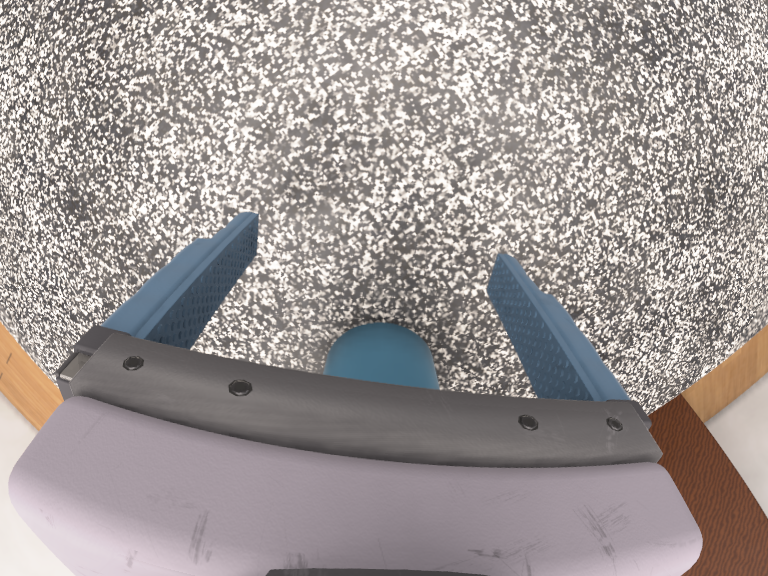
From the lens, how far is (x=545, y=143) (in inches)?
8.76

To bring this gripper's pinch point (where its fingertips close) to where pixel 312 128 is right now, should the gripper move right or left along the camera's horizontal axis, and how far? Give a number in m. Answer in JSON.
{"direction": "left", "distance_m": 0.039}

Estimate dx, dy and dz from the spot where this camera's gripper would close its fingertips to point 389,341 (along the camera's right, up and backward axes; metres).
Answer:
(0.007, -0.054, -0.049)

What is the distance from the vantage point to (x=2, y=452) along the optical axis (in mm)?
1252

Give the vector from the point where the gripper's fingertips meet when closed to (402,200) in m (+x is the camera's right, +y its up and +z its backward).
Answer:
(0.015, 0.036, -0.033)

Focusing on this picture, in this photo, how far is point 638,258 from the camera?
0.258 metres

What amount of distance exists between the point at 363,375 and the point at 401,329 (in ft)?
0.197

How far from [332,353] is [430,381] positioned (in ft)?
0.240

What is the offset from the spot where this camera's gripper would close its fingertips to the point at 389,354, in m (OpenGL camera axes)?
(0.007, -0.060, -0.036)

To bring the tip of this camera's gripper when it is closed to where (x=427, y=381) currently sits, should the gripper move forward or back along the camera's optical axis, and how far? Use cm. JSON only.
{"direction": "forward", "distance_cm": 2.9}

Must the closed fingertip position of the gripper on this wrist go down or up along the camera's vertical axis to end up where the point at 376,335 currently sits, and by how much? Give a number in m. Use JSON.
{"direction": "down", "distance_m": 0.051}

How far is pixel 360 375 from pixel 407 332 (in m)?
0.062

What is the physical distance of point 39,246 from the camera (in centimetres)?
24.8

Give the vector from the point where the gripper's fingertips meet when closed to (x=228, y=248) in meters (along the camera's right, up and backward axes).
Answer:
(-0.061, -0.002, 0.052)

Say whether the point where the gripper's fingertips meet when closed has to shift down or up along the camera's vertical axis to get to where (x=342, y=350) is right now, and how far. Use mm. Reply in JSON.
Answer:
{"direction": "down", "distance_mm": 61}

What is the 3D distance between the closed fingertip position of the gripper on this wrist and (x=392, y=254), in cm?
5.1

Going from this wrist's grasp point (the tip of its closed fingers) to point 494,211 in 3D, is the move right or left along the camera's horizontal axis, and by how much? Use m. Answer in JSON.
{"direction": "right", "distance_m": 0.075}

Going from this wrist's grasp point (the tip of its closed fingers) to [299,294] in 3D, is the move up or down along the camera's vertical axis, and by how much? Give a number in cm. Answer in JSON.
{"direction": "down", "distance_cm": 2.3}

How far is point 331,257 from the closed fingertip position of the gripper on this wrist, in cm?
5.9

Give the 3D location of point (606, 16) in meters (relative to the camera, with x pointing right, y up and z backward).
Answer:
(0.143, 0.174, -0.181)
